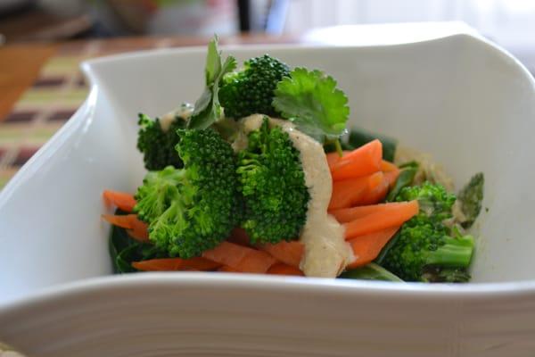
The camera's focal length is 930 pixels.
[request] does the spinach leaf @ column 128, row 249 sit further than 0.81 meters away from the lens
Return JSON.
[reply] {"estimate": false}
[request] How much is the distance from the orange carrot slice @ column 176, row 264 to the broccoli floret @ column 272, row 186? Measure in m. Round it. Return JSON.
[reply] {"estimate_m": 0.05}
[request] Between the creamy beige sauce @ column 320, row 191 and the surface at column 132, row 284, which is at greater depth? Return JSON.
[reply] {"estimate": "creamy beige sauce @ column 320, row 191"}
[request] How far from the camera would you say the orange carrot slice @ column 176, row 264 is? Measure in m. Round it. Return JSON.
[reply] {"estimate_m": 0.33}
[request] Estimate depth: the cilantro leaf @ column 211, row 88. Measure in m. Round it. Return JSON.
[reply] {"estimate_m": 0.33}
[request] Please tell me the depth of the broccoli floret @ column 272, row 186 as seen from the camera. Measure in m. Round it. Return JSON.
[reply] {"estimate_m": 0.31}
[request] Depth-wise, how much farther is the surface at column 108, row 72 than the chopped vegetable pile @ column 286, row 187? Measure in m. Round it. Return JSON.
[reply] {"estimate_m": 0.09}
